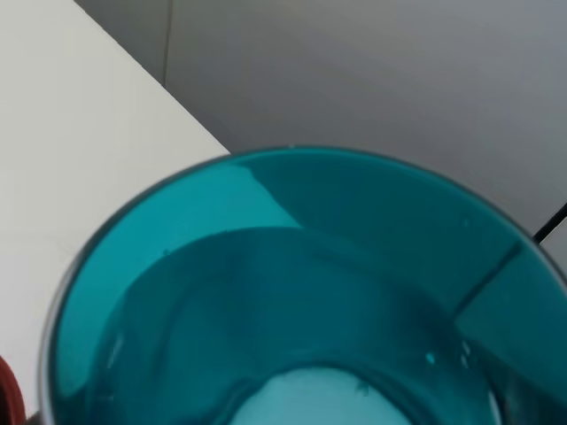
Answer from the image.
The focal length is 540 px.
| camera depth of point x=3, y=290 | 24 cm. |
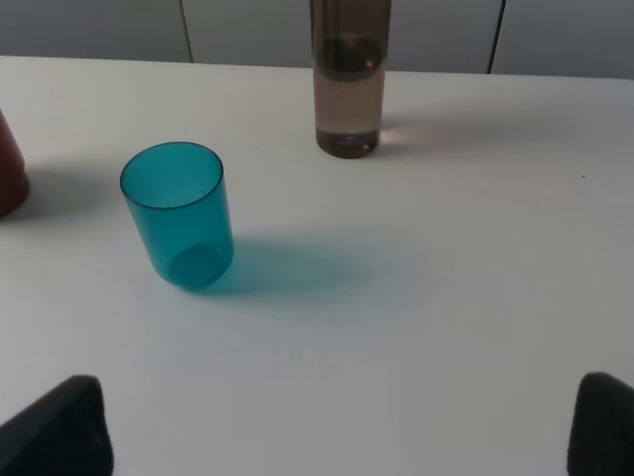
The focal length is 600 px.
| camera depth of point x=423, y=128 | 61 cm. |
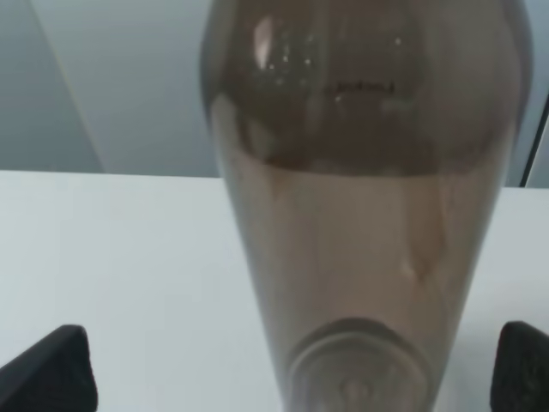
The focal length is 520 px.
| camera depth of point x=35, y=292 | 31 cm. |
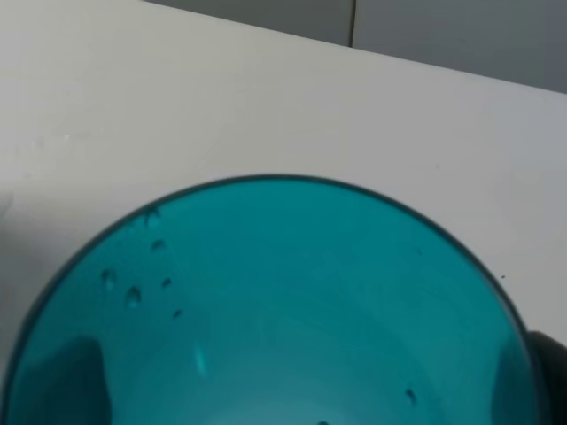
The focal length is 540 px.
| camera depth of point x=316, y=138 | 27 cm. |
